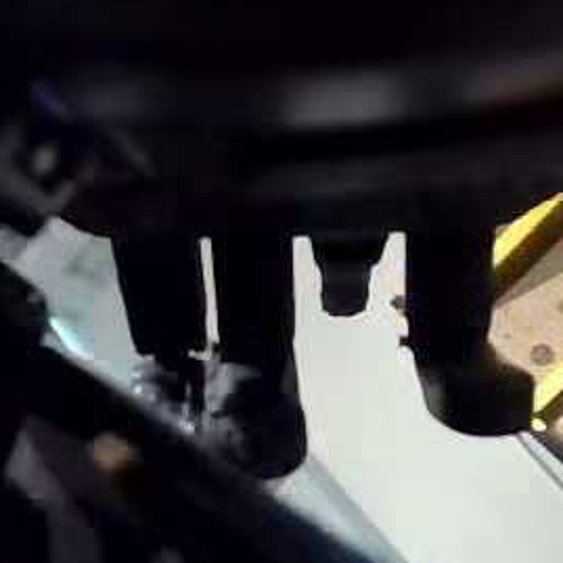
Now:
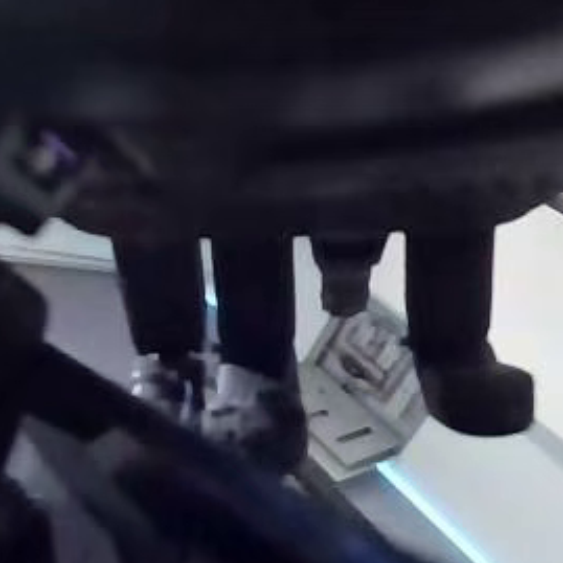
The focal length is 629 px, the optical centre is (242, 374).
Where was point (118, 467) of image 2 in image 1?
moved
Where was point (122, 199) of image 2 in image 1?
on the gripper
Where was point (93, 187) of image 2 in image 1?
on the gripper
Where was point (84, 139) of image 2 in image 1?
on the gripper
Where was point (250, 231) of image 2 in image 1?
on the gripper
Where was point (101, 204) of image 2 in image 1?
on the gripper
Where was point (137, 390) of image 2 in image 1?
on the gripper
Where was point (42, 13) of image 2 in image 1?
on the gripper
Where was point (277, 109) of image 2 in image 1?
on the gripper
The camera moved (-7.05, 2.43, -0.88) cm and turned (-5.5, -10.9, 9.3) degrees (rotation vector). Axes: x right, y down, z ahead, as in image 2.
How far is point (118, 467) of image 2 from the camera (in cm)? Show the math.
Same point in image 1: it moved, so can't triangulate
Depth by eye ≈ 7.3 cm
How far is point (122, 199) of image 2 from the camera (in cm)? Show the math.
Same point in image 1: it moves with the camera, so can't triangulate
Depth by eye ≈ 6.6 cm
